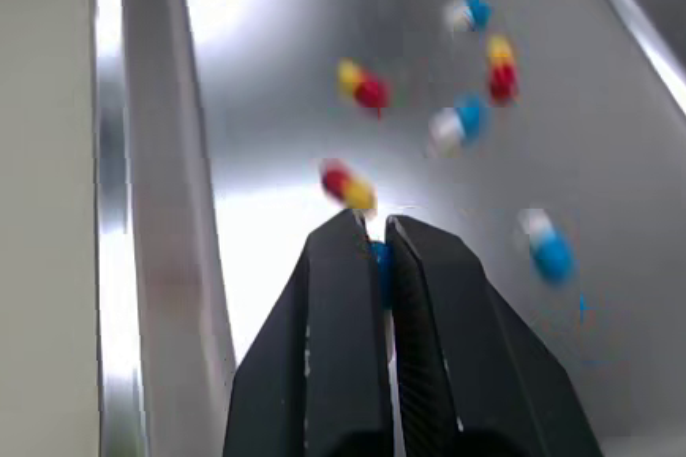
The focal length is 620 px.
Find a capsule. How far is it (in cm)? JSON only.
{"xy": [346, 187], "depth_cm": 19.0}
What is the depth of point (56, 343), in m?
0.171
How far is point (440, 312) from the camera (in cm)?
7.0
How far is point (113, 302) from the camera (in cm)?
15.1
